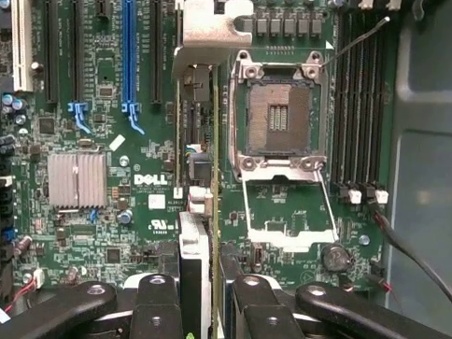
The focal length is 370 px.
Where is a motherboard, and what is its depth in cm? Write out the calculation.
Location: (132, 128)
Edge pixels: (3, 108), (393, 101)
Span in pixels = sqrt((393 - 3)^2 + (108 - 101)^2) = 390 px
Physical span: about 30.3 cm
Depth = focal length * physical span / span in pixels = 370 * 30.3 / 390 = 28.7 cm
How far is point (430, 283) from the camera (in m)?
0.247
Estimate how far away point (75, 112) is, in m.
0.287
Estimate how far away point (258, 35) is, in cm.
28.2
